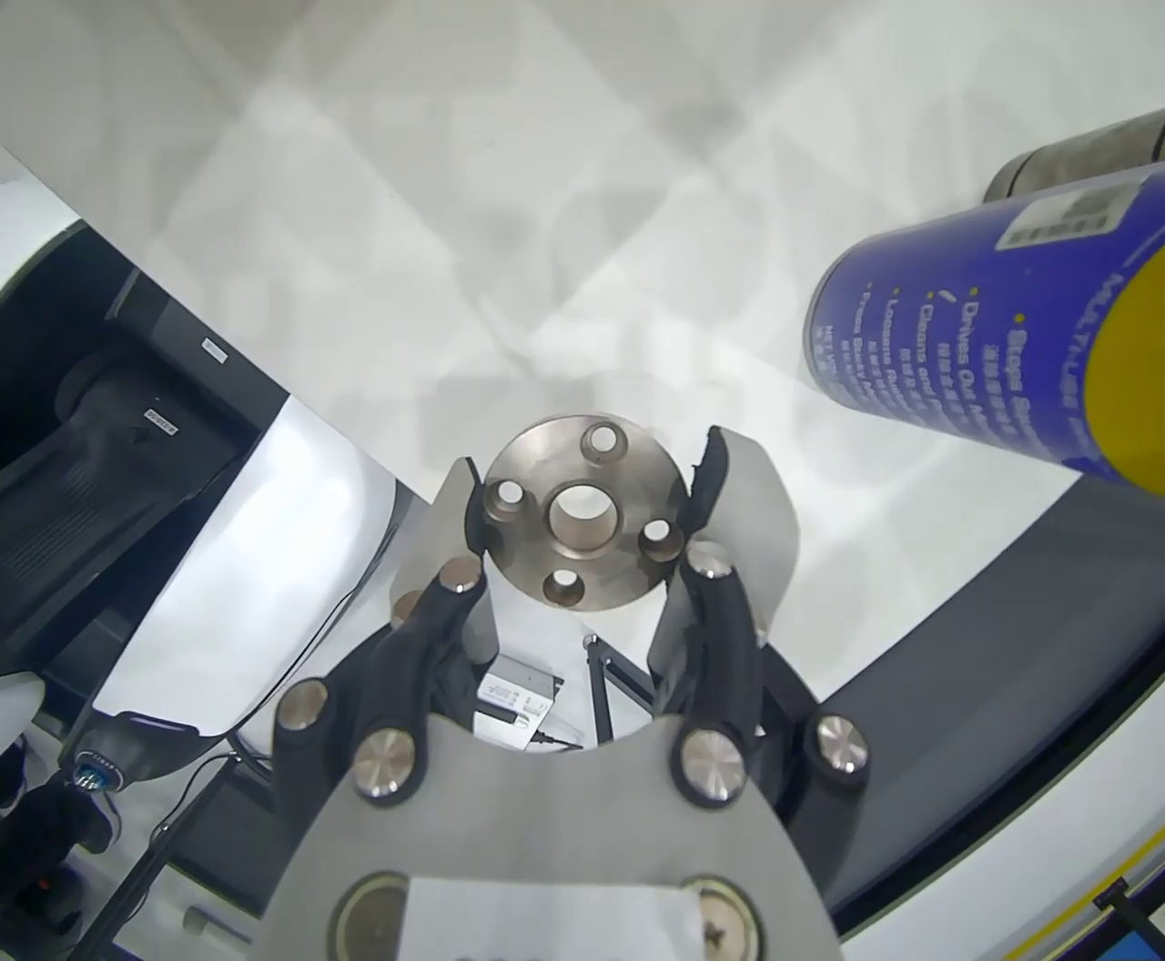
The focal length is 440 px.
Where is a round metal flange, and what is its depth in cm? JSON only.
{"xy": [560, 519], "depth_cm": 11.6}
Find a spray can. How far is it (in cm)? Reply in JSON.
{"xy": [1013, 325], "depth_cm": 8.0}
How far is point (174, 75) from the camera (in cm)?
13.0
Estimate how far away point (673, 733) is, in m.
0.062
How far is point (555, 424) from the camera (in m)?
0.112
